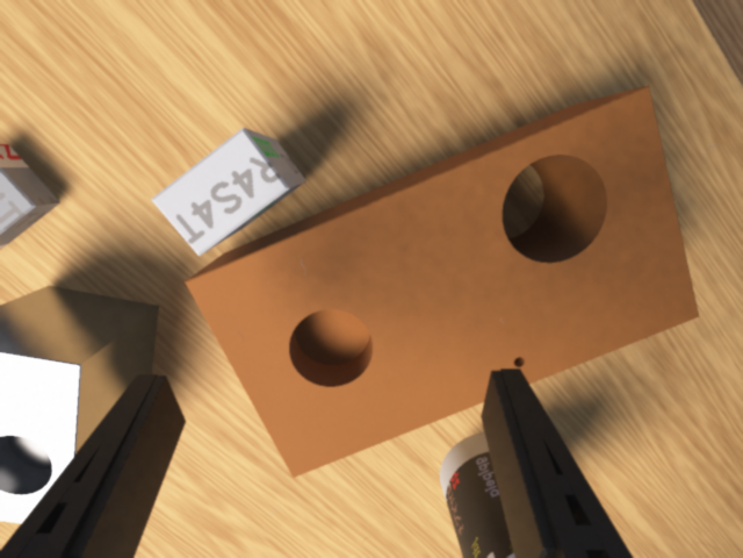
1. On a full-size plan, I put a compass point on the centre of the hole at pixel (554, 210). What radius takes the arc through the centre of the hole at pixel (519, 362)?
around 5.6cm
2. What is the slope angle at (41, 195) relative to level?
around 90°
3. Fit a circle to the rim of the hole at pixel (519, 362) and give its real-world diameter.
around 0.4cm
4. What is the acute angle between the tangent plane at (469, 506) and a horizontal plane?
around 90°
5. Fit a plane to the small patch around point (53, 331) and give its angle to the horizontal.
around 90°
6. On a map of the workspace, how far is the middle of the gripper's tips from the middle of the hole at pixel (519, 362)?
around 7.0cm
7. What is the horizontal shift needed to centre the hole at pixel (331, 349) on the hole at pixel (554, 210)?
around 9.0cm
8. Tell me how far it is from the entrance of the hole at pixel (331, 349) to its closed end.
around 1.8cm
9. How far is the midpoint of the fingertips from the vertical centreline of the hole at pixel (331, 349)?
around 1.1cm
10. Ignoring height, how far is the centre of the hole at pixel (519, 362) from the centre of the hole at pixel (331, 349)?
around 6.9cm
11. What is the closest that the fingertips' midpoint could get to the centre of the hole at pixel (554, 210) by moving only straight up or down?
around 8.3cm
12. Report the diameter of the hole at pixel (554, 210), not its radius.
around 3.6cm
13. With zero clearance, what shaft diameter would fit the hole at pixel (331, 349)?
around 3.0cm
